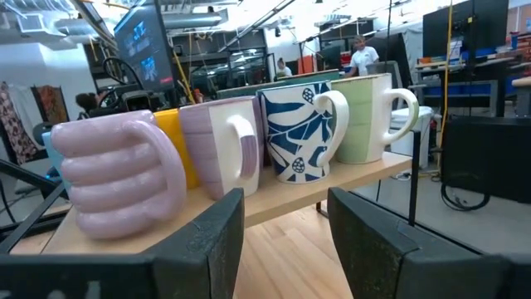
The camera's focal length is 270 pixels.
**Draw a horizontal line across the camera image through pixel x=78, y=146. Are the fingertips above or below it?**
The fingertips appear below pixel x=78, y=146 in the camera image.

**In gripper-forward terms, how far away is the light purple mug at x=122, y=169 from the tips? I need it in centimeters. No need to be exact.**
11 cm in the pointing direction.

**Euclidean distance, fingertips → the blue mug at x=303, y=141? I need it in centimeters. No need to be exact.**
roughly 18 cm

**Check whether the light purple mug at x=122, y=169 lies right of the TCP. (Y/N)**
N

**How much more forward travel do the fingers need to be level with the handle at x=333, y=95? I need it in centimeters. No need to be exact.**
Estimated 16 cm.

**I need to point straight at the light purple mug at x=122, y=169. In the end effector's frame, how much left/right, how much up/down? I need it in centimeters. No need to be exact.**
Move the gripper 13 cm left and 4 cm down.

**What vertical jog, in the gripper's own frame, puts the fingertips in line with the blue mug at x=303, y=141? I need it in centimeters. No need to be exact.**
The gripper's vertical error to the blue mug at x=303, y=141, expressed in its own frame, is 4 cm down.

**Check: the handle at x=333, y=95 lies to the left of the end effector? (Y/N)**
N

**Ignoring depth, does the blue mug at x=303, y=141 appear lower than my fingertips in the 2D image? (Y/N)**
N.

